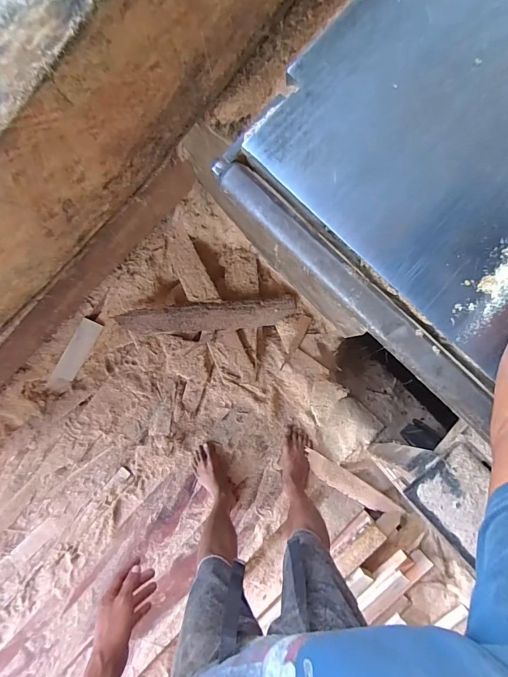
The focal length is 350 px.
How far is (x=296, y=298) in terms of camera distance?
1.203m

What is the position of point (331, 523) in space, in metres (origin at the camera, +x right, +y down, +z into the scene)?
(0.285, 0.677, 1.265)

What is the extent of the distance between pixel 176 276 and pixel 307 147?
819 millimetres

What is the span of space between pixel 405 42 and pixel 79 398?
132.3 centimetres

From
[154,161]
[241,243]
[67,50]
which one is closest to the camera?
[67,50]

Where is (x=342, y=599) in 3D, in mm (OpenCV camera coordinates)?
(148, 438, 580)

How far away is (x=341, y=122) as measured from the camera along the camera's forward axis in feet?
1.576

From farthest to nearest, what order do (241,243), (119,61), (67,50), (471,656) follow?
1. (241,243)
2. (119,61)
3. (67,50)
4. (471,656)

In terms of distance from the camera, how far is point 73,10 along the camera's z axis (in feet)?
1.232

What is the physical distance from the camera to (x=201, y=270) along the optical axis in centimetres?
117.4

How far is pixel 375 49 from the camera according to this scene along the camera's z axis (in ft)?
1.568

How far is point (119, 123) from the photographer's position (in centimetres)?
47.6

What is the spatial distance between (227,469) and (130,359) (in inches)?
20.72

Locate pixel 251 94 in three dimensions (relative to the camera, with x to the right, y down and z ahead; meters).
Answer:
(-0.003, -0.398, 0.564)

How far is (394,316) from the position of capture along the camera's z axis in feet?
1.536

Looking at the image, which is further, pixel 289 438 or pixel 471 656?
pixel 289 438

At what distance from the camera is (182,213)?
112.9 centimetres

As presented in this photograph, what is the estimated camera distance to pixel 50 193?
48.1 cm

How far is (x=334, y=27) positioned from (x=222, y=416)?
1069 millimetres

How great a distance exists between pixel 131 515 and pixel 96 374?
53.1 cm

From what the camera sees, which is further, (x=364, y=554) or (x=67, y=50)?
(x=364, y=554)

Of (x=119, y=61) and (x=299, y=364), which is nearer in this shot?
(x=119, y=61)

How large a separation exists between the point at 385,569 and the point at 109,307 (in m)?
1.376
